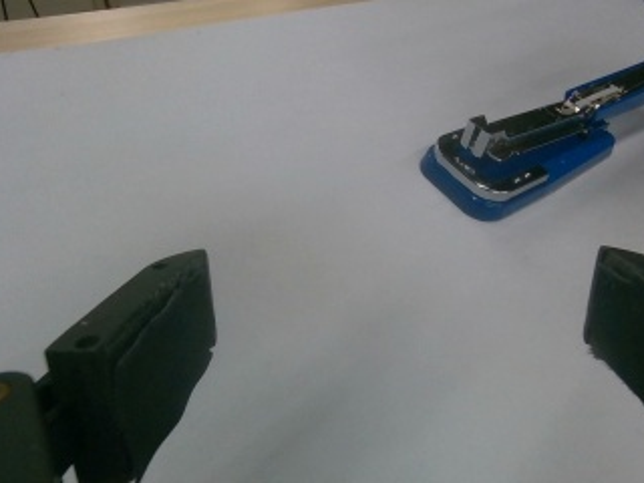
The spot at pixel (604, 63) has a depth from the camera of 36 centimetres.
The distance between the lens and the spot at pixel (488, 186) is 22 centimetres.
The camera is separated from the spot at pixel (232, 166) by 23 centimetres.
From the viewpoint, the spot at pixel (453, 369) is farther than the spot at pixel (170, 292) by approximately 9 centimetres.
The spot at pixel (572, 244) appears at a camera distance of 22 centimetres.
